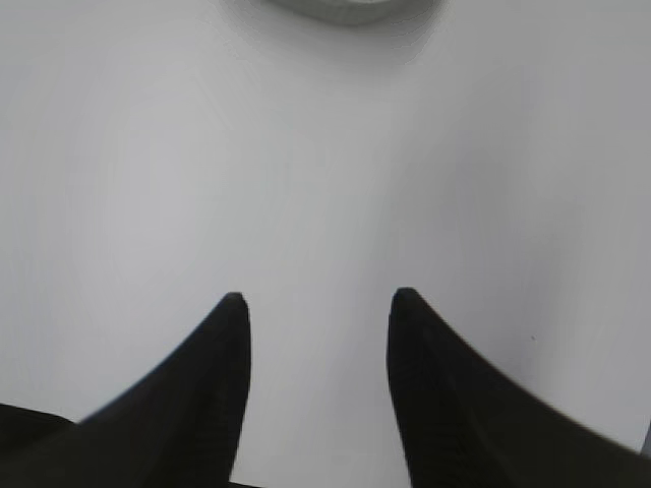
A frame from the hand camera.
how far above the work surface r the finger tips Approximately 23.7 cm.
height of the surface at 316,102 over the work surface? Approximately 0.0 cm.
